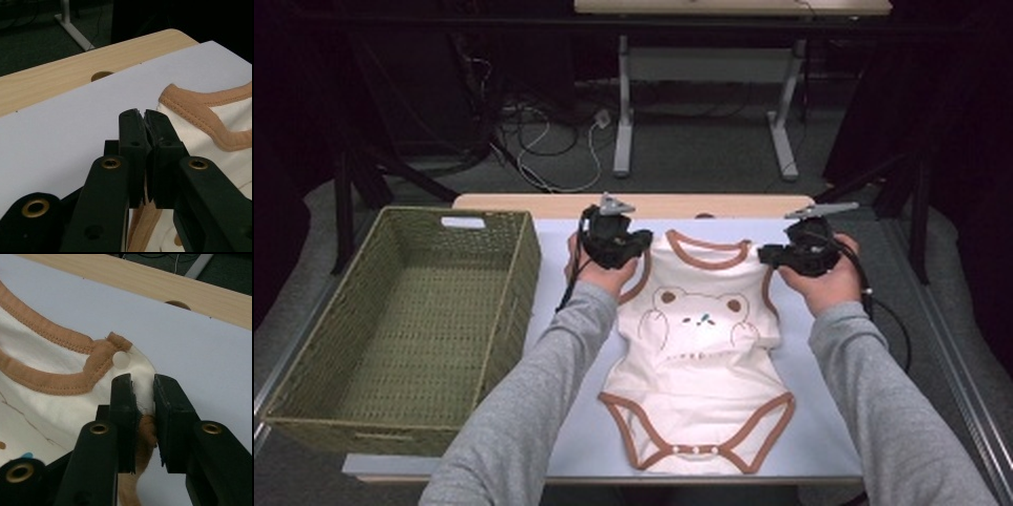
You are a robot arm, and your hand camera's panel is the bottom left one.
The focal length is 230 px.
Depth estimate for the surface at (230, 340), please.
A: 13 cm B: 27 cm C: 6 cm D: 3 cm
B: 27 cm

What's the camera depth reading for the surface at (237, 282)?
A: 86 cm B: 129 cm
B: 129 cm

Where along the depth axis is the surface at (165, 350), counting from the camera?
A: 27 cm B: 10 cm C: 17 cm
A: 27 cm

